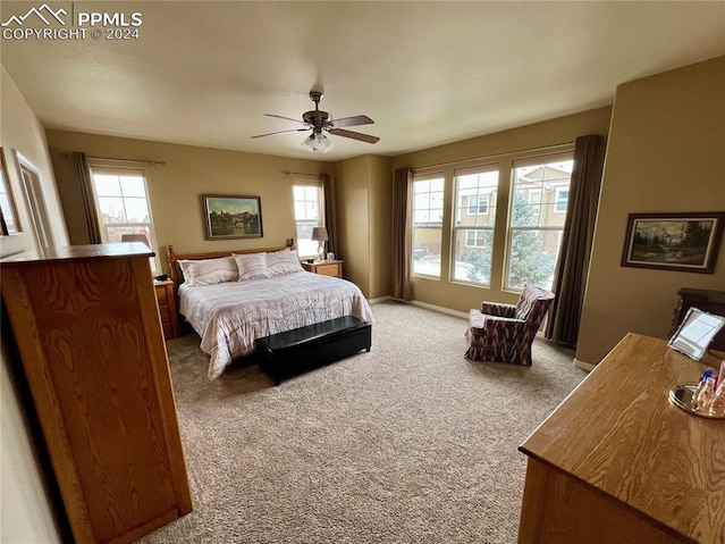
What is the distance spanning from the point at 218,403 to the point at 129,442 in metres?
1.16

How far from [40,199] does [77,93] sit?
1022 mm

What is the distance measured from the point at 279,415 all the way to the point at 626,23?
3440 millimetres

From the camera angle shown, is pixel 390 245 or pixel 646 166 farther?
pixel 390 245

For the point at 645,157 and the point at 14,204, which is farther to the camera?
the point at 645,157

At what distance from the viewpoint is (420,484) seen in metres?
1.68

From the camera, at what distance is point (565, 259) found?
10.7ft

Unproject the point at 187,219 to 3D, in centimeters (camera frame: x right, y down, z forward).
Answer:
(-259, -77, 427)

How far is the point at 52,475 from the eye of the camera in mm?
1267

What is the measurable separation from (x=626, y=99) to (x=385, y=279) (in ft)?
13.0

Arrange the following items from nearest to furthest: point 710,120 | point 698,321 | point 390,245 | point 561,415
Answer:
point 561,415 < point 698,321 < point 710,120 < point 390,245

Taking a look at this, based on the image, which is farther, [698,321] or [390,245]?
[390,245]

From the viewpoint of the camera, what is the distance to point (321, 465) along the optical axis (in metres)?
1.82

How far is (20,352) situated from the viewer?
3.60 ft

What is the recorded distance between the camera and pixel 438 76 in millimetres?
2267

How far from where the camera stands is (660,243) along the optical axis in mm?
2419

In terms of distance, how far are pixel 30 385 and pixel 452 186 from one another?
4.59 m

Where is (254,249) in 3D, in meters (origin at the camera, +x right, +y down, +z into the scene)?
(-1.84, -0.38, 4.91)

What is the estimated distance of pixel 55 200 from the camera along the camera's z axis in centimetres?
314

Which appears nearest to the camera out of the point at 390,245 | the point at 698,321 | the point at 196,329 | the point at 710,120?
the point at 698,321

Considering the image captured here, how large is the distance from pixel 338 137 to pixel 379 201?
1442mm

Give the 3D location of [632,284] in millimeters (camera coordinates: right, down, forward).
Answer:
(2434, 114, 2591)

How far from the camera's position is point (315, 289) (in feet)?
11.4
